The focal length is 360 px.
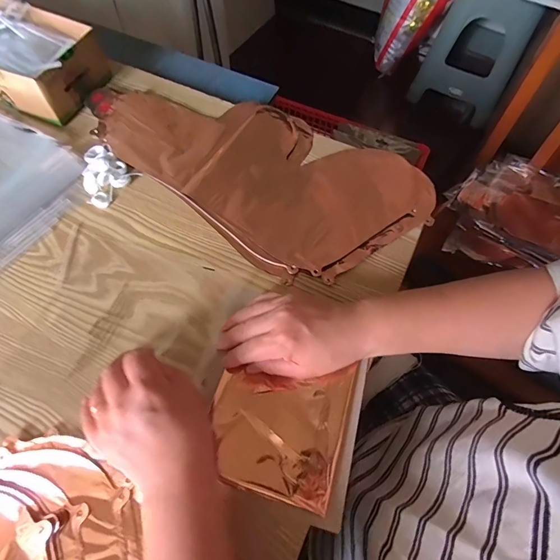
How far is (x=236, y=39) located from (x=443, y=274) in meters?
1.922

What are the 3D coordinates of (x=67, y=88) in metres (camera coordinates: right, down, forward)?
(-0.290, -0.262, 0.485)

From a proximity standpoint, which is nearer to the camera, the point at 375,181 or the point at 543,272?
the point at 543,272

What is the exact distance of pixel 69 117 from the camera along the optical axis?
513 millimetres

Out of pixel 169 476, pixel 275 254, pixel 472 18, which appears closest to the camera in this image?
pixel 169 476

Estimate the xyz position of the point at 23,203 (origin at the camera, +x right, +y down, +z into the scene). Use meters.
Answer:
(-0.318, -0.095, 0.441)

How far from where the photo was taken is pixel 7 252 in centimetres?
41.6

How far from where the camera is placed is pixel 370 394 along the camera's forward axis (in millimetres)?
538

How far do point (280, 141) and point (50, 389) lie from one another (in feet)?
1.322

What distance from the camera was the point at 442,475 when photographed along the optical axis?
303 mm

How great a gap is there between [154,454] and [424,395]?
409 mm

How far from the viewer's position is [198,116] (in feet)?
1.686

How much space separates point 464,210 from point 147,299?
65.0 cm

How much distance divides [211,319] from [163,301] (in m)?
0.059

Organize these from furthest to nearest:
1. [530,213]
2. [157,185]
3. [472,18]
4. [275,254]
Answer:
[472,18]
[530,213]
[157,185]
[275,254]

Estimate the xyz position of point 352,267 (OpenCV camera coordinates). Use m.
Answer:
(0.084, -0.015, 0.409)

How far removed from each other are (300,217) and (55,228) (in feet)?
0.980

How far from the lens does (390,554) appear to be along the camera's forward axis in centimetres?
29.1

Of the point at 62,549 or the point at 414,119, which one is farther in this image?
the point at 414,119

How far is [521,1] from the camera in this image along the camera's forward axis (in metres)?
1.321

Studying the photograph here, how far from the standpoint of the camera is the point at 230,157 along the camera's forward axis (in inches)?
18.67

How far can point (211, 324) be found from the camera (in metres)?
0.380

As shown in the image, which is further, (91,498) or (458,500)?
(91,498)
